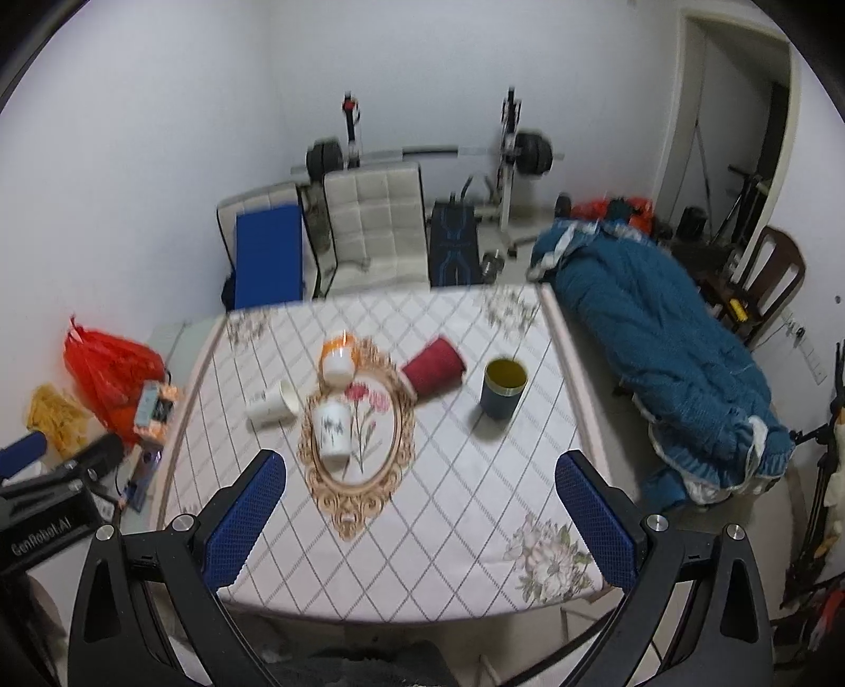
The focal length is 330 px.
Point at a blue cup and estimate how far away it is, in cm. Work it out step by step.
Position in the image: (504, 388)
Endpoints: (482, 386), (522, 392)
Apparent size = √((522 − 482)² + (392 − 386)²) = 40 px
True size ≈ 6.8 cm
Distance = focal length × true size ÷ apparent size = 330 × 6.8 ÷ 40 = 56.1 cm
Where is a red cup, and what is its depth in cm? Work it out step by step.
Position in the image: (434, 365)
Endpoints: (410, 389), (459, 353)
Apparent size = √((459 − 410)² + (389 − 353)²) = 61 px
True size ≈ 11.0 cm
Distance = focal length × true size ÷ apparent size = 330 × 11.0 ÷ 61 = 59.5 cm
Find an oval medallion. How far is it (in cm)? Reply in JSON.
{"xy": [359, 475], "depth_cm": 54.1}
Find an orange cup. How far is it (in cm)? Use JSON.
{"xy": [338, 356], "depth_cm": 61.8}
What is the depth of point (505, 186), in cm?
201.7
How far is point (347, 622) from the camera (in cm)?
38.6
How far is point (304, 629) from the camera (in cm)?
86.9
